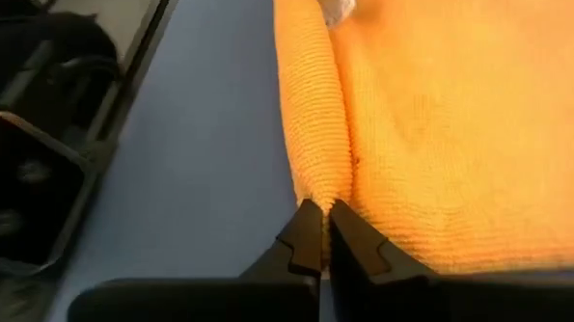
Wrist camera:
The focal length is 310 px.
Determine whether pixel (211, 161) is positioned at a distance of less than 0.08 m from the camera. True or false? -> False
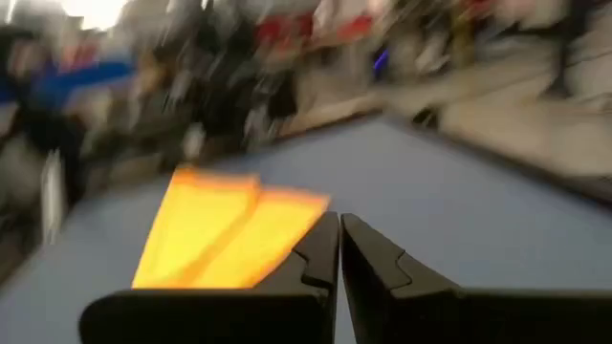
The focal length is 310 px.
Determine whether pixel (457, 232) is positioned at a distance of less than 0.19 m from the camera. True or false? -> False
